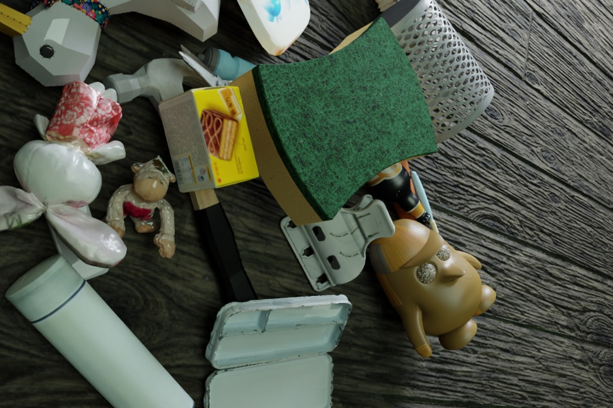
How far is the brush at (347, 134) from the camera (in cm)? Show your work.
Edges: (255, 156), (422, 90)
Real size parallel to the image plane: about 23.4 cm
Size in pixels = sqrt((422 - 255)^2 + (156 - 90)^2) = 180 px
Focal length: about 590 px
Distance from the camera = focal length * real size / size in pixels = 590 * 23.4 / 180 = 76.7 cm
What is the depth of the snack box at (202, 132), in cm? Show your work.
Edges: (196, 88), (219, 187)
Real size parallel to the image plane: about 11.5 cm
Size in pixels = sqrt((219 - 196)^2 + (187 - 88)^2) = 102 px
Distance from the camera = focal length * real size / size in pixels = 590 * 11.5 / 102 = 66.5 cm
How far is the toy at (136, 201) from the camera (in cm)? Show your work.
Edges: (159, 156), (159, 253)
Real size parallel to the image plane: about 10.8 cm
Size in pixels = 253 - 156 = 97 px
Distance from the camera = focal length * real size / size in pixels = 590 * 10.8 / 97 = 65.7 cm
